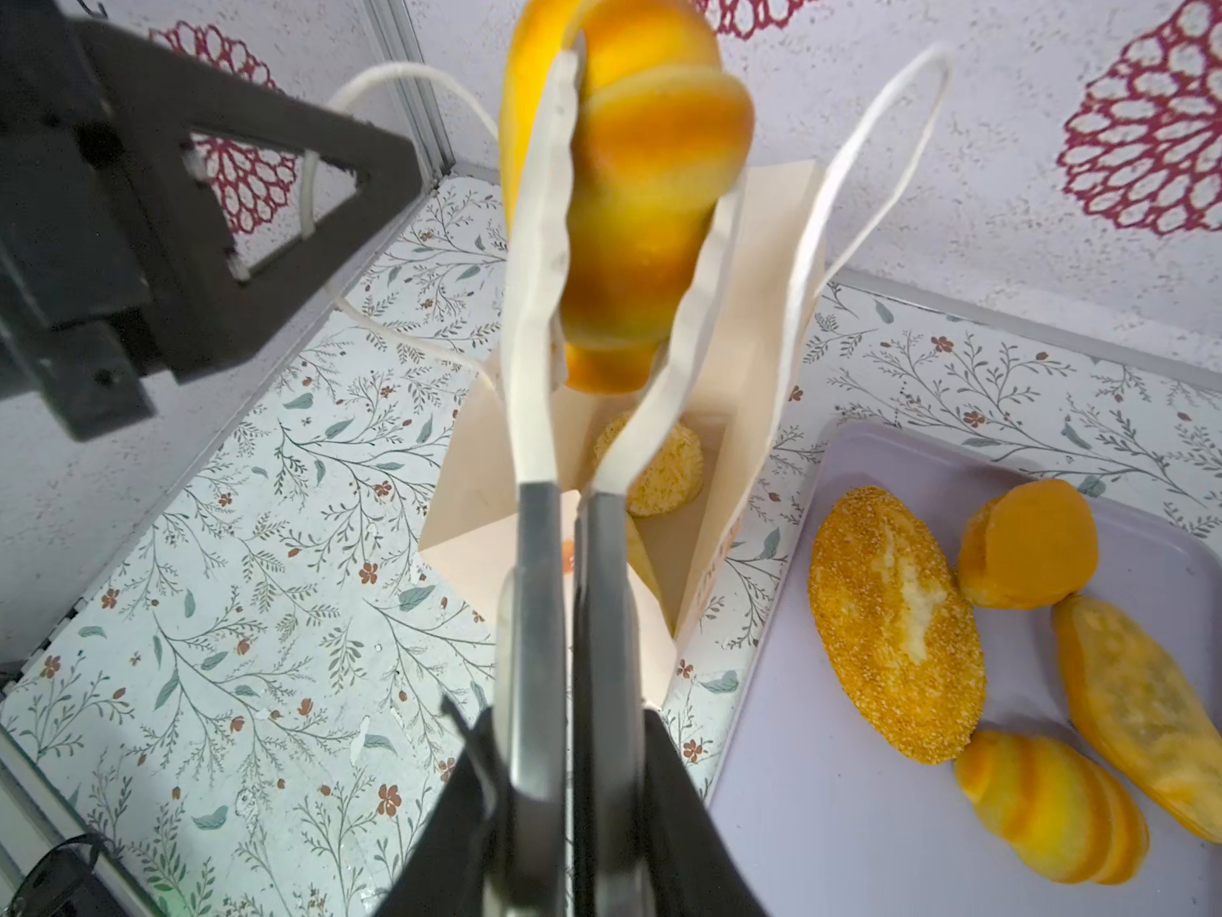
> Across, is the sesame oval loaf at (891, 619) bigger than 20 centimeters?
no
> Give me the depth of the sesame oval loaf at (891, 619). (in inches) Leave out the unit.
12.9
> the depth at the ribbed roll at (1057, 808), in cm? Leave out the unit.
28.6
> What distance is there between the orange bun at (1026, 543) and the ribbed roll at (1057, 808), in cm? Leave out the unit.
14.4
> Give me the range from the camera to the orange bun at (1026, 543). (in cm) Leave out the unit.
34.1
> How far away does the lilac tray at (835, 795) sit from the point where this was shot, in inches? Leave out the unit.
13.3
